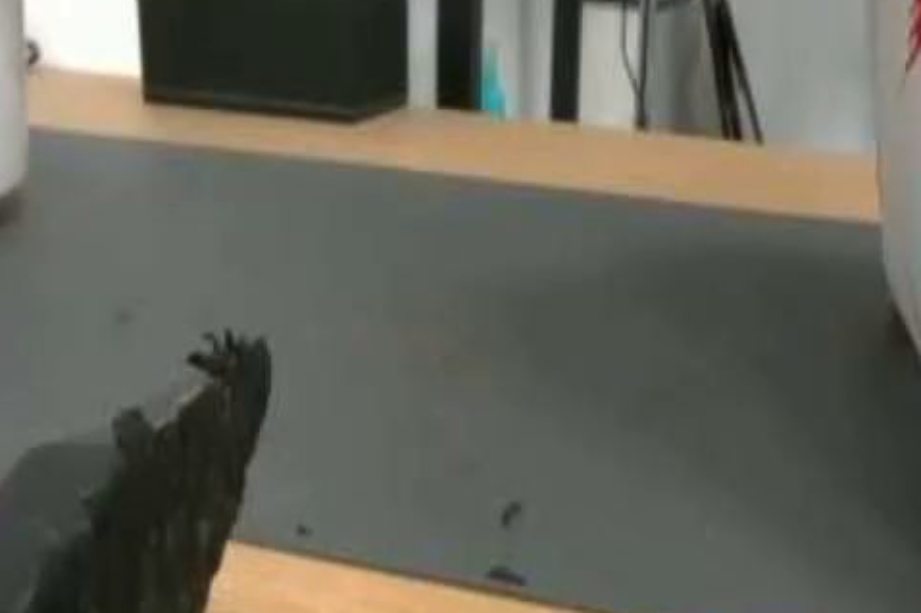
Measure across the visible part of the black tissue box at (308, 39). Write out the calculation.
Physical size ≈ 22.5 cm
Endpoints: (141, 31), (406, 45)
Size in pixels = √((406 - 141)² + (45 - 31)²) = 265 px
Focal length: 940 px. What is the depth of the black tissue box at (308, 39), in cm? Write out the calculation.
Depth = focal length × physical size / size in pixels = 940 × 22.5 / 265 = 79.8 cm
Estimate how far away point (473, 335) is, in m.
0.403
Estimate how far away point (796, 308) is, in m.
0.453
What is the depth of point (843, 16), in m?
2.847
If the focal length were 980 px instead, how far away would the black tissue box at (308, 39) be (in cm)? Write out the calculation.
Depth = focal length × physical size / size in pixels = 980 × 22.5 / 265 = 83.2 cm
